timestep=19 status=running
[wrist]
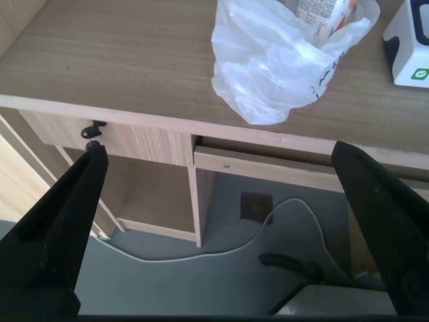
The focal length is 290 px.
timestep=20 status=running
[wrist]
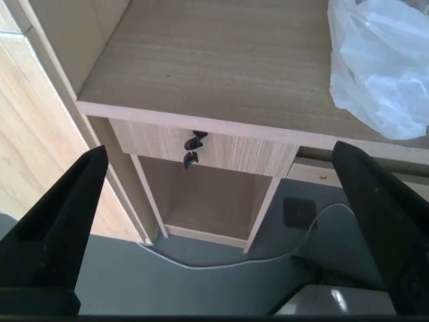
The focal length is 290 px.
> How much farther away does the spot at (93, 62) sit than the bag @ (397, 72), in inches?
3.9 inches
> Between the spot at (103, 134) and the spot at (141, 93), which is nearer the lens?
the spot at (141, 93)
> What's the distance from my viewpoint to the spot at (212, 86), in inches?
16.1 inches
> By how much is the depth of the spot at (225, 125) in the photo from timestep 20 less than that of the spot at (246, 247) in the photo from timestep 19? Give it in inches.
23.4 inches
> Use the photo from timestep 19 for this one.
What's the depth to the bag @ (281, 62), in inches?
12.2 inches
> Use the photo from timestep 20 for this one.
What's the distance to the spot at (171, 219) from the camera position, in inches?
35.5 inches
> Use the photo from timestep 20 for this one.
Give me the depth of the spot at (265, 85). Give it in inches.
16.3 inches
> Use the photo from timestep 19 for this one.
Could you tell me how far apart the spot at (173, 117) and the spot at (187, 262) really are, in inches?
27.2 inches
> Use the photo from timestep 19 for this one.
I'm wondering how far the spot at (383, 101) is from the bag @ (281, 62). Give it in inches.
7.4 inches
